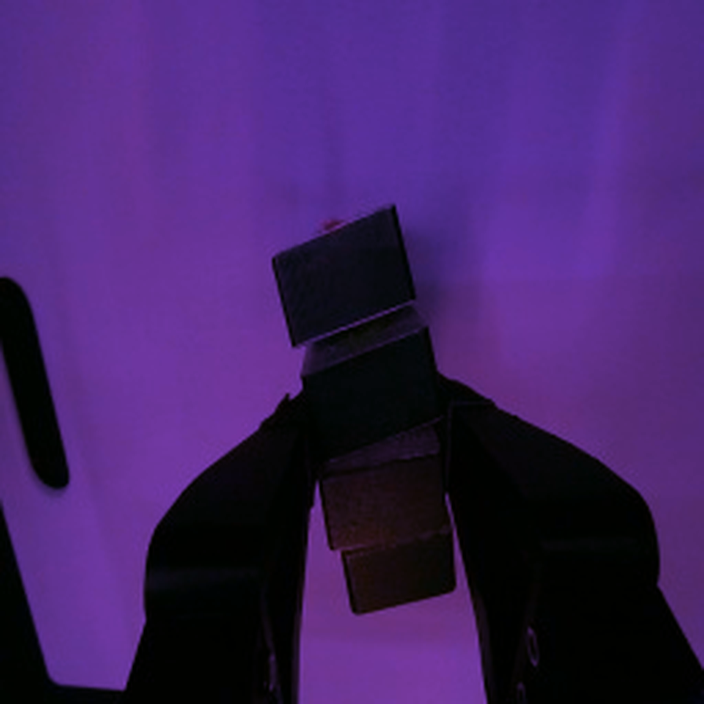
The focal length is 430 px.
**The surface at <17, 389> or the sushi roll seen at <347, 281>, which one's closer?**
The sushi roll seen at <347, 281>

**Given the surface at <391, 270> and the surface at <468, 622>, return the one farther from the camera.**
The surface at <468, 622>

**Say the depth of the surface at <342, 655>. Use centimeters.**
21.7cm

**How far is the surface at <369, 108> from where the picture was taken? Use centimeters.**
15.8cm

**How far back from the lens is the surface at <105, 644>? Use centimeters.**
24.3cm

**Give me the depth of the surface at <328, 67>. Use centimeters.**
15.7cm

